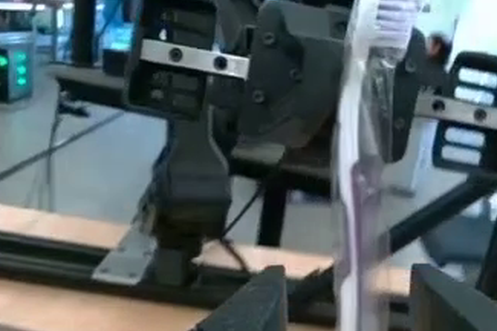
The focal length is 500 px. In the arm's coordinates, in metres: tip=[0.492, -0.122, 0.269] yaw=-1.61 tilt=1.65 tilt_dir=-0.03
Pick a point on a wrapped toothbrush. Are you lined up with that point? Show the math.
Wrapped toothbrush: at (360, 144)
Going straight down, the gripper lands: below the picture
Error right in the picture ≈ 0.005 m
Error up in the picture ≈ 0.051 m
Picture right, in the arm's axes = (cos(yaw), sin(yaw)) = (cos(-1.61), sin(-1.61)) = (-0.039, -0.999)
Picture up, in the arm's axes = (-sin(yaw), cos(yaw)) = (0.999, -0.039)
Move = error right * picture right + error up * picture up = 0.005 * (-0.039, -0.999) + 0.051 * (0.999, -0.039) = (0.051, -0.007) m
Target = tip + move = (0.492, -0.122) + (0.051, -0.007) = (0.543, -0.129) m
Length of the move = sqrt(0.051^2 + (-0.007)^2) = 0.051 m
Lined up (within 0.02 m)? 0.051 >= 0.02, so no
